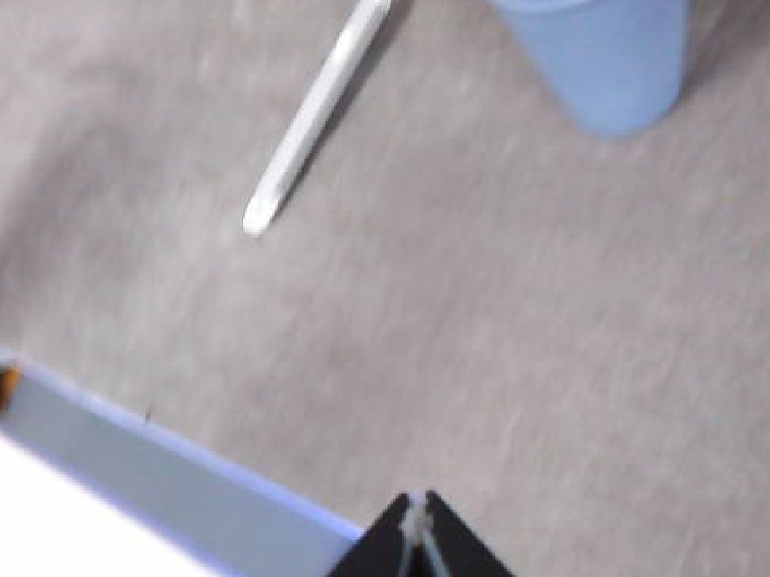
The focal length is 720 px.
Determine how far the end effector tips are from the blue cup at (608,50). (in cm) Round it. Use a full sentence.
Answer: The blue cup at (608,50) is located 22 centimeters from the end effector's fingertips.
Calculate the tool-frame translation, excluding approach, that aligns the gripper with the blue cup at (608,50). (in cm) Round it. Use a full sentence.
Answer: The alignment correction needed for the blue cup at (608,50) in the gripper's frame is 7 centimeters to the right and 9 centimeters up.
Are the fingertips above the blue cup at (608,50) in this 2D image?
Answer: No.
